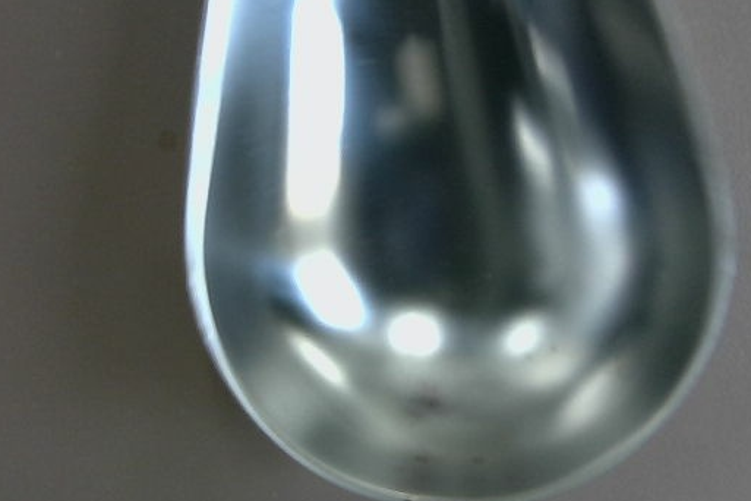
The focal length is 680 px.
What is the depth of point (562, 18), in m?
0.146
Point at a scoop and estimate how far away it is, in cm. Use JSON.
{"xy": [460, 236], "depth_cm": 14.5}
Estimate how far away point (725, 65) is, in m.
0.151
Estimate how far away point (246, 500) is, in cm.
17.4
